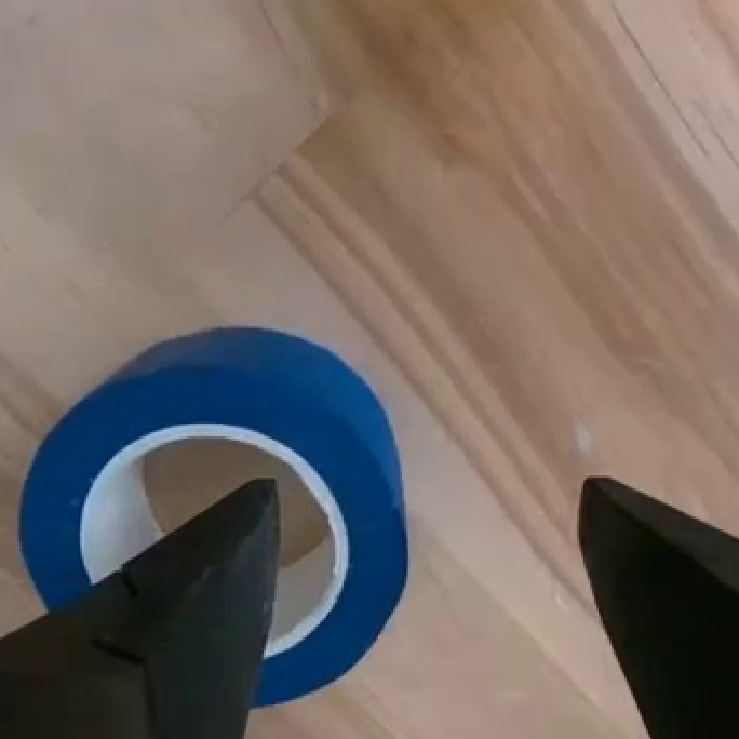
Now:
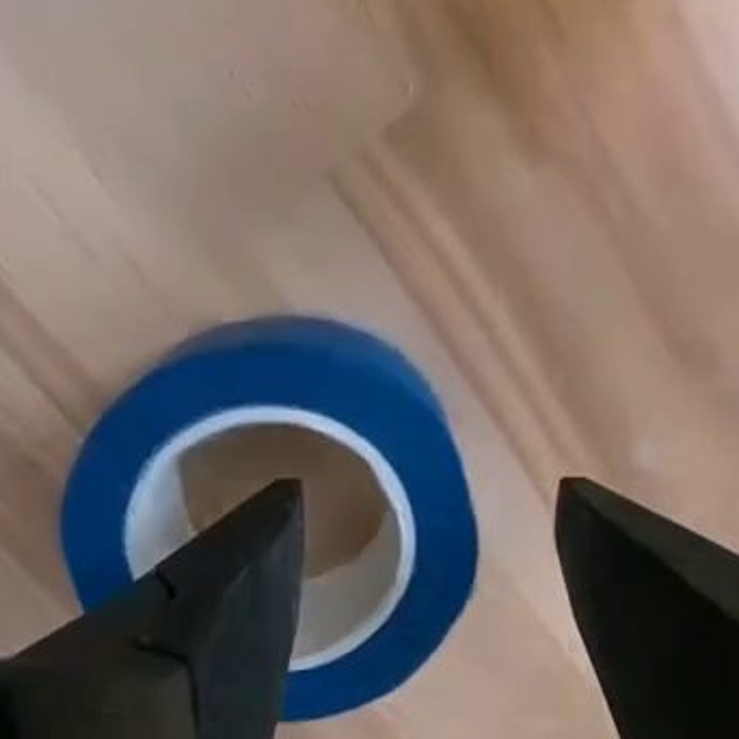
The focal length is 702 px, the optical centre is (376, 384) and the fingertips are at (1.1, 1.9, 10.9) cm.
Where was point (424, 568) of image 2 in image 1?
[358, 566]
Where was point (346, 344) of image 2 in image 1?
[277, 357]
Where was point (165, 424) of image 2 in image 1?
[112, 439]
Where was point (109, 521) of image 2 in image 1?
[66, 530]
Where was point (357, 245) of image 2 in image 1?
[284, 256]
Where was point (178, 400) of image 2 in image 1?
[124, 417]
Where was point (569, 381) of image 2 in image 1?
[503, 373]
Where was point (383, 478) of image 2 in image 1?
[314, 486]
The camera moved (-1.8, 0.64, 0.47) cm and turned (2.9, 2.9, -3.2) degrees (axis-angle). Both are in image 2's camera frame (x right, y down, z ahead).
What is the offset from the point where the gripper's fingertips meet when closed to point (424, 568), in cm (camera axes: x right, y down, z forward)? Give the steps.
In image 1: (358, 566)
Lens distortion: small
Without the rotation = (358, 566) rotated by (-2.9, -2.9, 3.2) degrees = (311, 603)
Disparity in x = 311 - 424 = -113 px
Pixels from centre = 311 - 376 = -65 px
Depth = (focal length * move right - pixels from centre * move ahead) / disparity = (702 * (-1.8) - (-65) * 0.47) / (-113) = (-1263.6 - (-30.55)) / (-113) = -1233.05 / (-113) = 10.9 cm
Right of the camera = (x - centre x) * depth / focal length = (424 - 376) * 10.9 / 702 = 0.7 cm
Down from the camera = (y - centre y) * depth / focal length = (568 - 384) * 10.9 / 702 = 2.9 cm
Offset = (right, down, depth) - fingertips = (0.7, 2.9, 10.9) - (1.1, 1.9, 10.9) = (-0.4, 1.0, 0.0) cm
Between the fingers? yes
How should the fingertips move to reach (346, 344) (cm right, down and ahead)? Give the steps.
In image 1: (277, 357)
Lens distortion: small
Without the rotation = (277, 357) rotated by (-2.9, -2.9, 3.2) degrees = (241, 386)
Disparity in x = 241 - 346 = -105 px
Pixels from centre = 241 - 376 = -135 px
Depth = (focal length * move right - pixels from centre * move ahead) / disparity = (702 * (-1.8) - (-135) * 0.47) / (-105) = (-1263.6 - (-63.45)) / (-105) = -1200.15 / (-105) = 11.4 cm
Right of the camera = (x - centre x) * depth / focal length = (346 - 376) * 11.4 / 702 = -0.5 cm
Down from the camera = (y - centre y) * depth / focal length = (344 - 384) * 11.4 / 702 = -0.6 cm
Offset = (right, down, depth) - fingertips = (-0.5, -0.6, 11.4) - (1.1, 1.9, 10.9) = (-1.6, -2.5, 0.5) cm
Between the fingers? no
